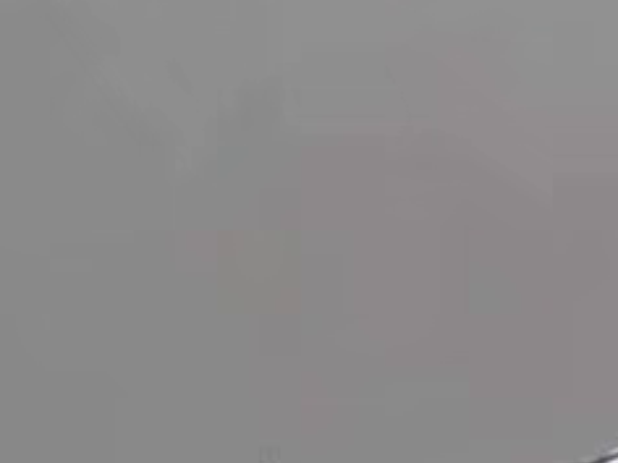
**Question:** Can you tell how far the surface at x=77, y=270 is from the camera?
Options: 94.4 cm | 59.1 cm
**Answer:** 59.1 cm

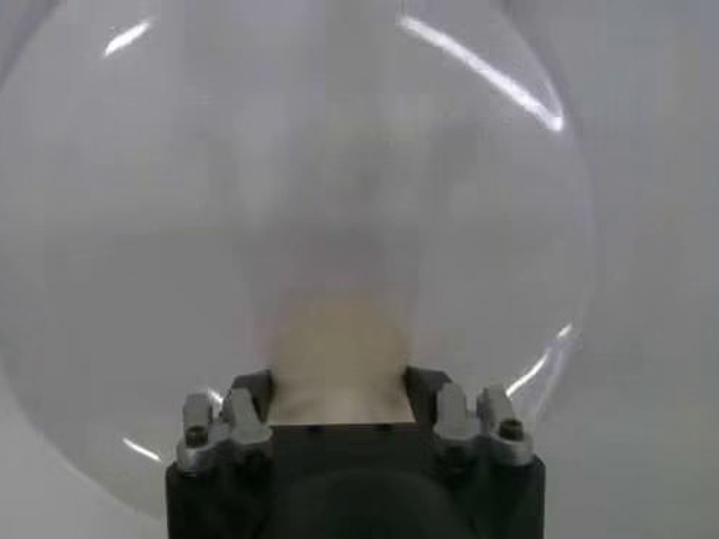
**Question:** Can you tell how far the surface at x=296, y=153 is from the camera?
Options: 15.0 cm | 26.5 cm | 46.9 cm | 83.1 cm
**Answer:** 26.5 cm

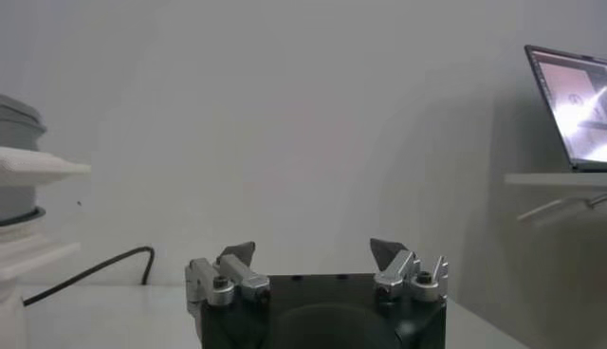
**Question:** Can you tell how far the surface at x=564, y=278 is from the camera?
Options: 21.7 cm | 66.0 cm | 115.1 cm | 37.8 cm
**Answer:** 66.0 cm

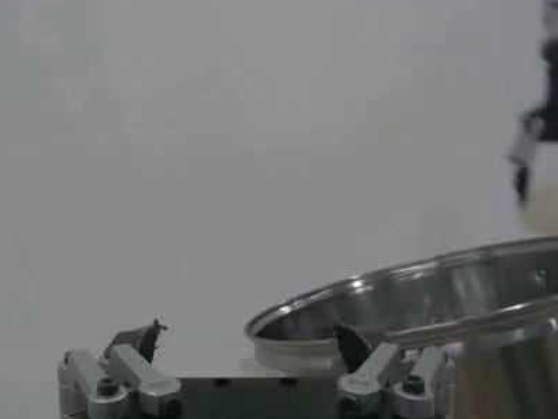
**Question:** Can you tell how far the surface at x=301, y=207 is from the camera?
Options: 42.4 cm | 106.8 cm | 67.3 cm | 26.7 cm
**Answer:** 67.3 cm

